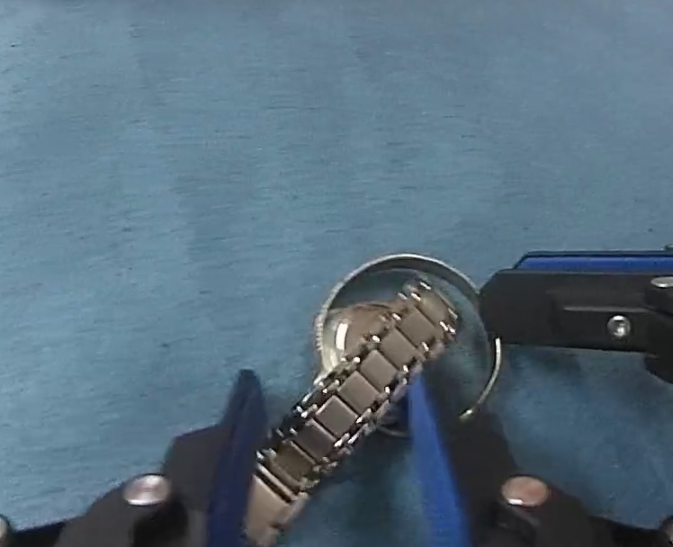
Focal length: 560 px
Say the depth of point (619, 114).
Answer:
22.0 cm.
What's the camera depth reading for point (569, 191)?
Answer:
18.5 cm.
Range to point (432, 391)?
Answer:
11.1 cm.
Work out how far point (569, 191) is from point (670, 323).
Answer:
11.0 cm.
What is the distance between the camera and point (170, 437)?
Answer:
11.6 cm.
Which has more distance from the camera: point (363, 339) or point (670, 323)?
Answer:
Point (363, 339).
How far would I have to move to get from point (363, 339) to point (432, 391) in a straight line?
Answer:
2.1 cm.
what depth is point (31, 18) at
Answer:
17.4 cm.
